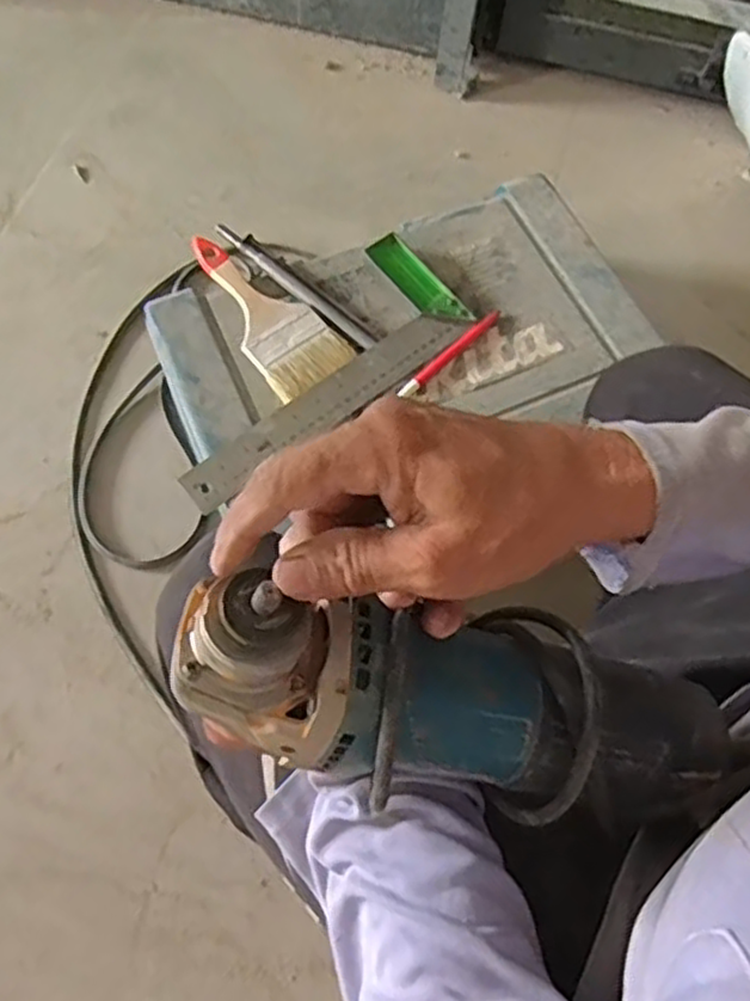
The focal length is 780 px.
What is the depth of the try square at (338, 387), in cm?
69.0
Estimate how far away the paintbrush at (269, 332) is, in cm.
70.5
